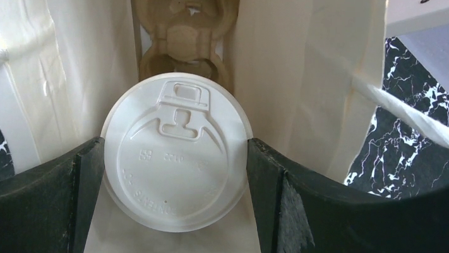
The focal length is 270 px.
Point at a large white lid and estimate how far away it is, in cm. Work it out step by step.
Position in the image: (176, 133)
Edge pixels: (176, 73), (176, 231)
Apparent size = 231 - 73 = 158 px
Actual size: about 8.2 cm
Distance from the camera = focal length * actual size / apparent size = 270 * 8.2 / 158 = 14.0 cm
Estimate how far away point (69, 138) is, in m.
0.139
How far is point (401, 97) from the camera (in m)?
0.506
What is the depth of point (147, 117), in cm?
14.7
